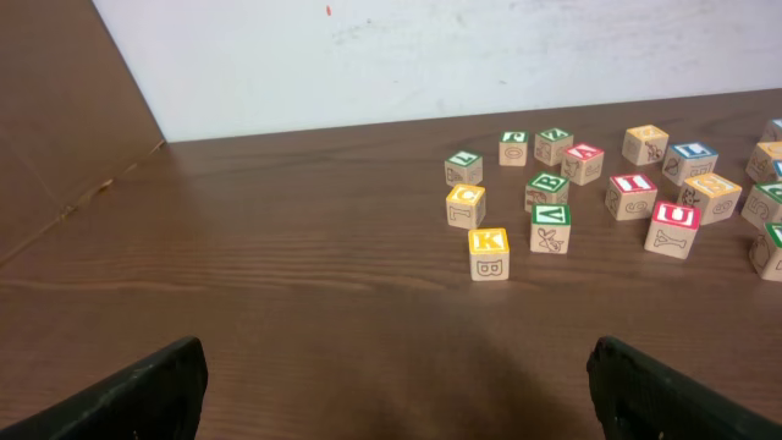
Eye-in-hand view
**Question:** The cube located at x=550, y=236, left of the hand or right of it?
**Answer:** right

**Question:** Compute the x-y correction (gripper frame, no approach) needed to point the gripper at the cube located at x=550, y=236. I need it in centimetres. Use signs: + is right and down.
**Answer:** 12.9, 8.4

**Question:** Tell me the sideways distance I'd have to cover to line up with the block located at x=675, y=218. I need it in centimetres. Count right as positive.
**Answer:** 21.8

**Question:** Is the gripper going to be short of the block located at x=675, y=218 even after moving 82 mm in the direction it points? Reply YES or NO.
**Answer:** YES

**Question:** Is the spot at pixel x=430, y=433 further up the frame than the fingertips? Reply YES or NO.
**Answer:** NO

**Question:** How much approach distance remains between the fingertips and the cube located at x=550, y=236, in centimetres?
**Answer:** 21.8

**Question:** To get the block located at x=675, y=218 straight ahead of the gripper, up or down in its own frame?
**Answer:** down

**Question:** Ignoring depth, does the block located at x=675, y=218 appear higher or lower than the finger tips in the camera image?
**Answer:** higher

